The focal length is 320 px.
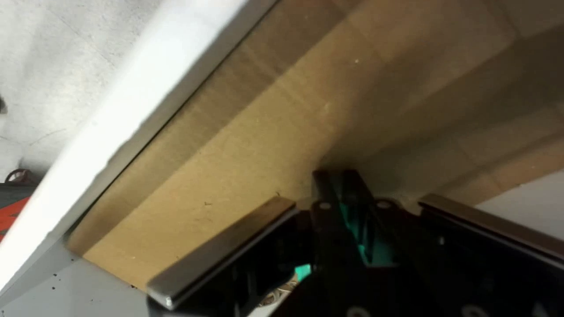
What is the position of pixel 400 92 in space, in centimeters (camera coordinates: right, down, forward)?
(5.1, -2.9, 14.0)

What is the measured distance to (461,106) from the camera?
0.140m

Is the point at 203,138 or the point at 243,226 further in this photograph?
the point at 203,138

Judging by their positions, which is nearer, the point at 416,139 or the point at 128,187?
the point at 416,139

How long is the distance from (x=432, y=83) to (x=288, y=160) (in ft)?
0.251

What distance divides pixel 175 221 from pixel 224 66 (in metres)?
0.118

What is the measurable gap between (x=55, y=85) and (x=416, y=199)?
3.030ft

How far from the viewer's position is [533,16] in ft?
0.383

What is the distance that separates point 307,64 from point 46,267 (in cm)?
23.3

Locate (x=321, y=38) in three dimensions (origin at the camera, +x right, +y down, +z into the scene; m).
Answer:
(0.016, -0.050, 0.132)

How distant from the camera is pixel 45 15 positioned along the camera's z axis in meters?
0.711

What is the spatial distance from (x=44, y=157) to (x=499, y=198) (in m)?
1.134

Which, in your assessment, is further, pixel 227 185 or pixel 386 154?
pixel 227 185

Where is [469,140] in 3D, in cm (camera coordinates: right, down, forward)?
(8.6, -0.9, 14.8)

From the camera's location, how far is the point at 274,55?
138 millimetres

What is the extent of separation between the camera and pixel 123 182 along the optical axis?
19.4cm

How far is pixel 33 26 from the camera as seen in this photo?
731 mm

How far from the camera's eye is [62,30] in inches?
28.48

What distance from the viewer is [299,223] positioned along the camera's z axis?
4.82 inches

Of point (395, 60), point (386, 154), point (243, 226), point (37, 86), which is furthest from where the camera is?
point (37, 86)

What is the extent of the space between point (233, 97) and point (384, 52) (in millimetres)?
70

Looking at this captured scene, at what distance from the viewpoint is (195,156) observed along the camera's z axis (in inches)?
7.01

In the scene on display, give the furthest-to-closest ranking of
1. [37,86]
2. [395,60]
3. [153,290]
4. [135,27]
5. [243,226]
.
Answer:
[37,86], [135,27], [395,60], [243,226], [153,290]
